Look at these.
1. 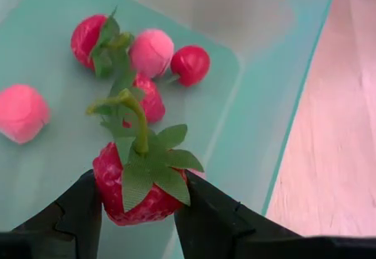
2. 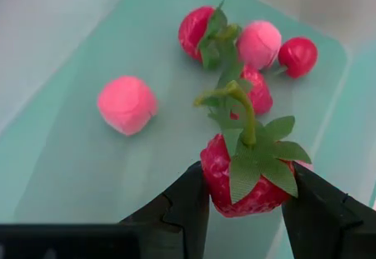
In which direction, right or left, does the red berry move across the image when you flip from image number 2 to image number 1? left
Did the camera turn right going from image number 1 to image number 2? no
